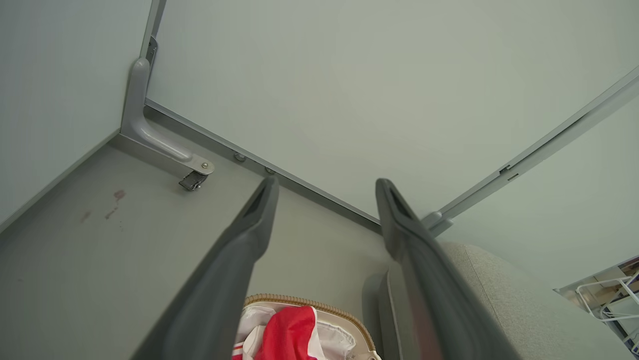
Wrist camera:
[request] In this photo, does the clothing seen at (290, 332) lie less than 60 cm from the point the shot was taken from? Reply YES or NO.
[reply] YES
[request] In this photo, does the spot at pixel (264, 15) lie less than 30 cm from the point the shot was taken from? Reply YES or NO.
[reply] NO
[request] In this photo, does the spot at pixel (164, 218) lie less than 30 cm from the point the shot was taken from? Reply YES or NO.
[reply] NO
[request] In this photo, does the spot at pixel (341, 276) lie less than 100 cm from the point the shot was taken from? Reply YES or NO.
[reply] YES
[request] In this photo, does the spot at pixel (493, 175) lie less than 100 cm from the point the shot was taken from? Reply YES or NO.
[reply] YES
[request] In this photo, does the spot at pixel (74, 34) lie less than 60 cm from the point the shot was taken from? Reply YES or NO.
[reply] YES
